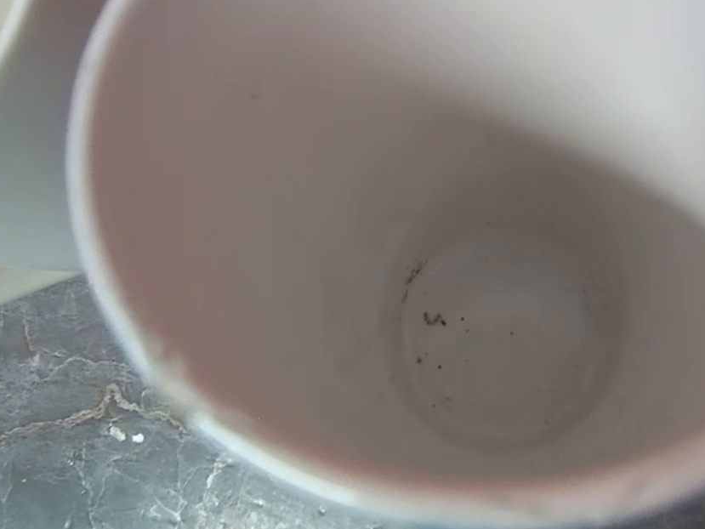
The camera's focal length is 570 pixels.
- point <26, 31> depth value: 0.106 m
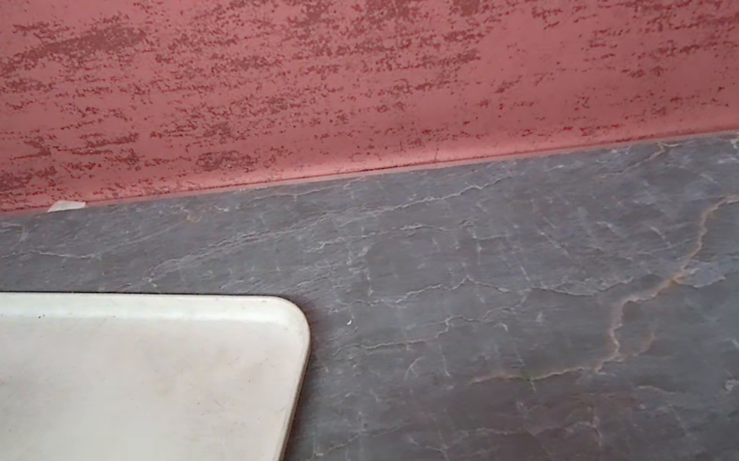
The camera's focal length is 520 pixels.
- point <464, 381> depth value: 0.282 m
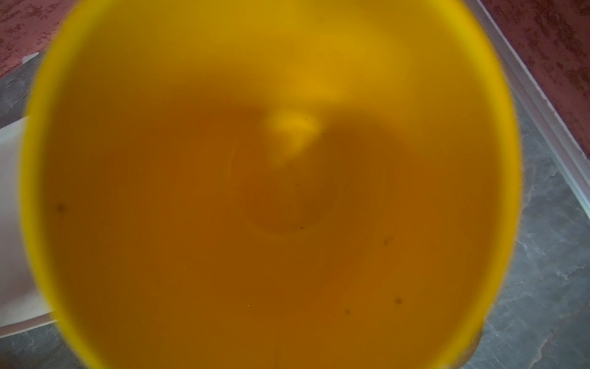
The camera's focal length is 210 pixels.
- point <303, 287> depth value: 0.087 m
